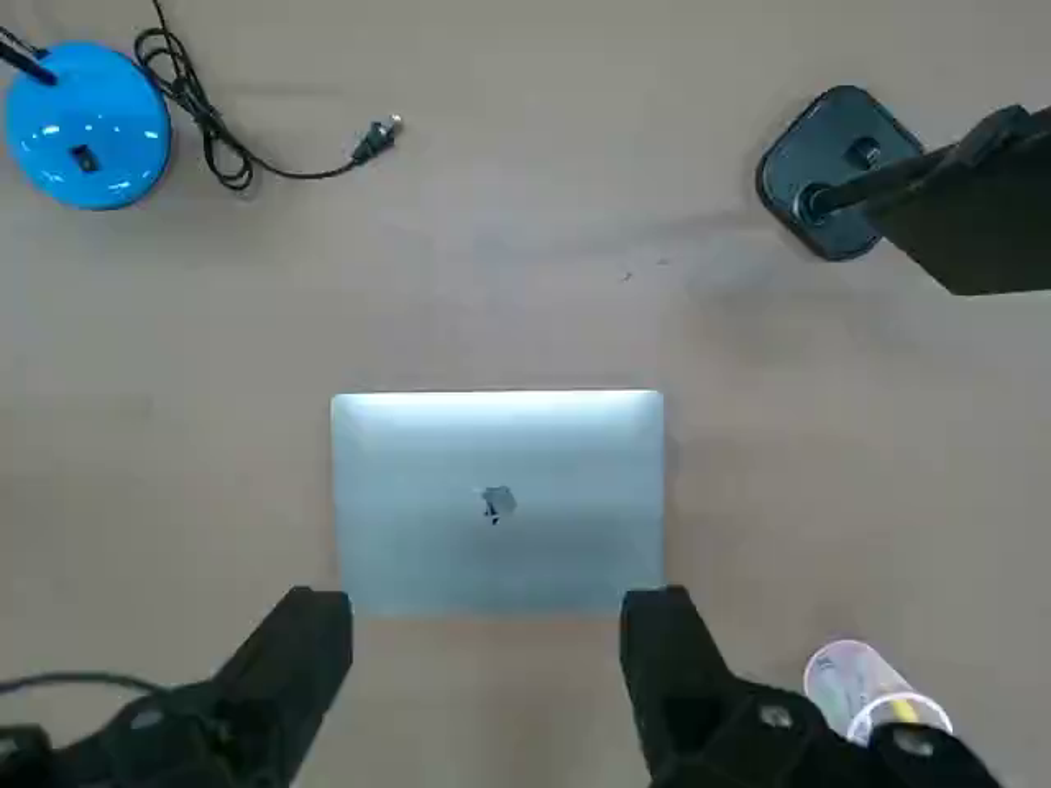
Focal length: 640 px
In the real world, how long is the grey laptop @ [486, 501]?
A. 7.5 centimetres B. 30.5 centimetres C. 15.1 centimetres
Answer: B
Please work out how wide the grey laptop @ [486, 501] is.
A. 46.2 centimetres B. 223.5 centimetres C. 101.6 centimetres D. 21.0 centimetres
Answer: D
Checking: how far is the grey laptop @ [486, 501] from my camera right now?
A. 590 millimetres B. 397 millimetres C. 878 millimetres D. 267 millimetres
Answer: A
